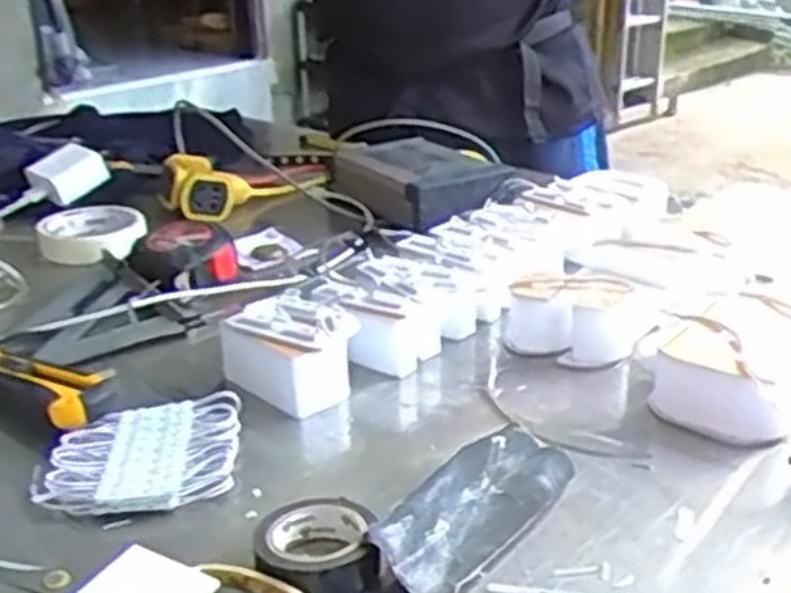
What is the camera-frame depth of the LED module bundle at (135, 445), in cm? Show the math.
Edges: (30, 484), (239, 443)
Real size across the view ~ 12.2 cm
Size in pixels = sqrt((239 - 30)**2 + (484 - 443)**2) = 213 px
Focal length ~ 1010 px
Distance from the camera = focal length * real size / size in pixels = 1010 * 12.2 / 213 = 57.8 cm
